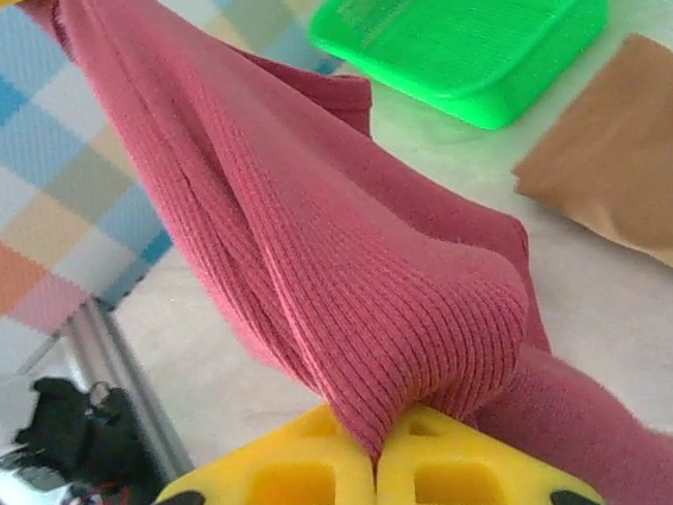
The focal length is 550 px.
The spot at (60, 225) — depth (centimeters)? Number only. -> 78.7
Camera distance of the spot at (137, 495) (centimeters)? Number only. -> 58.0
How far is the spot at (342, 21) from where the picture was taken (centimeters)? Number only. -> 76.7
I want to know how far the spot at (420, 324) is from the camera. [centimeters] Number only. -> 8.5
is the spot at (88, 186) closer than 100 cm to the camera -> Yes.
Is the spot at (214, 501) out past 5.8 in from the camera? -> No.
